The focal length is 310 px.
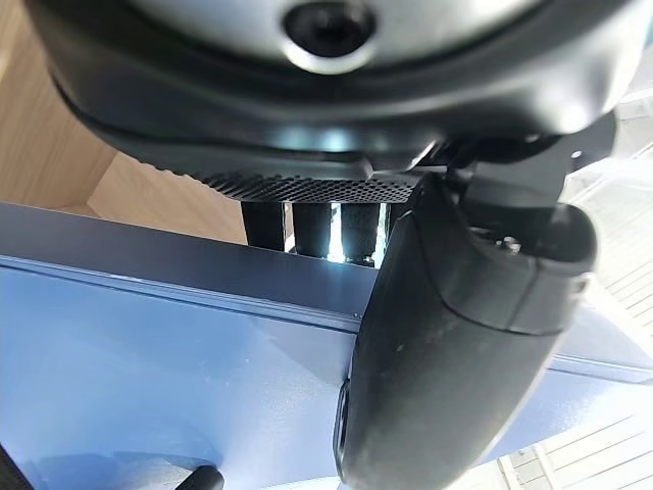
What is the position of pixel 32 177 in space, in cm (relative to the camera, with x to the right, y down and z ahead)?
(-53.3, -13.9, 52.7)

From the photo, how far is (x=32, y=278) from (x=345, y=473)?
11.7 centimetres

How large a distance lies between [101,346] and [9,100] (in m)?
0.51

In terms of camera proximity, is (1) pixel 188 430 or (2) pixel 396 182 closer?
(2) pixel 396 182

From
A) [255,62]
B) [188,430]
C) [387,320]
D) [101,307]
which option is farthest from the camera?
[188,430]

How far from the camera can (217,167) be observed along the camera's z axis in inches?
2.55

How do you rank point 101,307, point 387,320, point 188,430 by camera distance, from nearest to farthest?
point 387,320 < point 101,307 < point 188,430

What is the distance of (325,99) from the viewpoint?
5.3 cm

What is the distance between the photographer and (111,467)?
150 mm

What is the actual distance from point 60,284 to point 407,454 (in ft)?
0.38

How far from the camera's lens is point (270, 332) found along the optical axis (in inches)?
4.13

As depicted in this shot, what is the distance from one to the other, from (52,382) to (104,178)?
716 millimetres

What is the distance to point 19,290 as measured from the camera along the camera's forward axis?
9.8 cm

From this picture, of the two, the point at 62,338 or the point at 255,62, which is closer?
the point at 255,62

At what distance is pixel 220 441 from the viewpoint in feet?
0.45

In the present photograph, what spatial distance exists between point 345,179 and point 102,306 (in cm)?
9.3

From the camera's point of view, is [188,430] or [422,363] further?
[188,430]

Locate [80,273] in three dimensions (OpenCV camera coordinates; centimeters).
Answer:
(-8.0, 0.5, 9.5)

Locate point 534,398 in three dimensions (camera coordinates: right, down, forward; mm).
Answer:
(71, 51, 112)

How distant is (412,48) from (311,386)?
10.6 centimetres

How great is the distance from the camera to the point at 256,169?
0.07 m

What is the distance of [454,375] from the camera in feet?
0.22

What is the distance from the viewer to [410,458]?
0.274 ft
